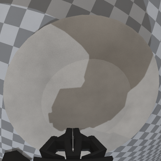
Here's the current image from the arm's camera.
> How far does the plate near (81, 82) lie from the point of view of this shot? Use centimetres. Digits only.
13.3
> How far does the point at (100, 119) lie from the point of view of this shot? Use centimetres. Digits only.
15.7
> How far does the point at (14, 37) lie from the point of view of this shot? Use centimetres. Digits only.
10.5
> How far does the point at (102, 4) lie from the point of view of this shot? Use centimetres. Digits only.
10.8
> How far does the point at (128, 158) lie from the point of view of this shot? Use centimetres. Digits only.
23.6
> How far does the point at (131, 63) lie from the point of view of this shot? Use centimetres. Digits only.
12.9
